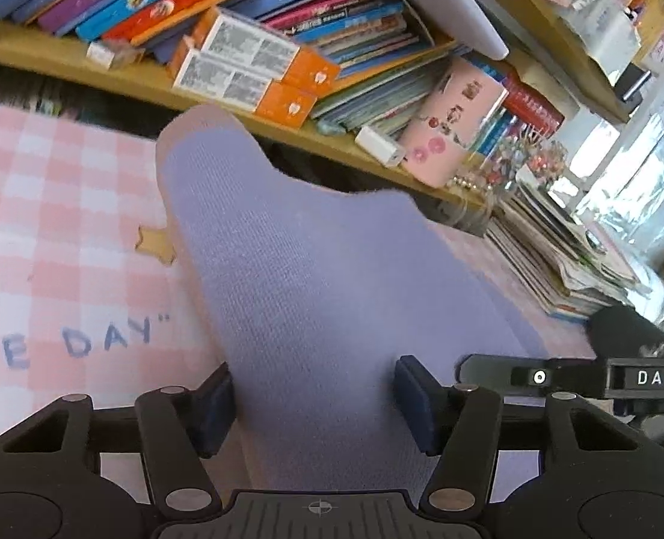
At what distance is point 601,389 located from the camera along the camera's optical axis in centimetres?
16.0

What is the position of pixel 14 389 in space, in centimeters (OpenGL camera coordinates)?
(-12.9, -5.0, -14.5)

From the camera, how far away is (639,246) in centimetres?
208.7

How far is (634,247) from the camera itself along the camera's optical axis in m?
2.04

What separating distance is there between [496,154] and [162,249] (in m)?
0.60

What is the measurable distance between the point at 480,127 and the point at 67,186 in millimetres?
472

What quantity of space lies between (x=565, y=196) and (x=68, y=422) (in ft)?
2.89

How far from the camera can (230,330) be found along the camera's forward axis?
0.431 ft

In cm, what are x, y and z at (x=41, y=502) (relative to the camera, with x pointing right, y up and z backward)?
(-4.5, -3.6, -5.2)

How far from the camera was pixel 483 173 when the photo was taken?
71.1cm

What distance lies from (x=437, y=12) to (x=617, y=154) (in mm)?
516

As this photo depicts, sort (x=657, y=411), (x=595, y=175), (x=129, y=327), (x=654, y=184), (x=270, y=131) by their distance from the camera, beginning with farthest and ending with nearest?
(x=654, y=184) > (x=595, y=175) > (x=270, y=131) > (x=129, y=327) > (x=657, y=411)

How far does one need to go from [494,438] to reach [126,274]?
0.21 m

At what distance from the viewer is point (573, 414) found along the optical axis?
3.32 inches

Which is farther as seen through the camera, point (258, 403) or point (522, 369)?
point (522, 369)

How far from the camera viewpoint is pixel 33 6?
11.51 inches

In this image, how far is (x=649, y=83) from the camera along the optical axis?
63.3 cm

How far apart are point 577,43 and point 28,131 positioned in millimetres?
651

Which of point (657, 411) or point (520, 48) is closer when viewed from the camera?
point (657, 411)

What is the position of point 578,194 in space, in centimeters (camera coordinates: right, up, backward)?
(47.5, 14.0, -76.2)

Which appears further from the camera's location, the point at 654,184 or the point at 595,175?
the point at 654,184

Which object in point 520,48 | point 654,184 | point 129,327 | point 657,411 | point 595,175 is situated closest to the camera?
point 657,411

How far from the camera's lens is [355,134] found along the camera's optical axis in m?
0.55
